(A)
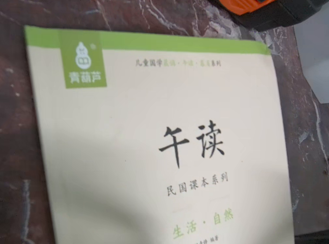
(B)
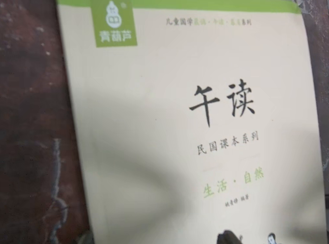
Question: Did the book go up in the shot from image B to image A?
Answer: no

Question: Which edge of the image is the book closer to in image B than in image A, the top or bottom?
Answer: top

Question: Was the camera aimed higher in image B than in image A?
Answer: no

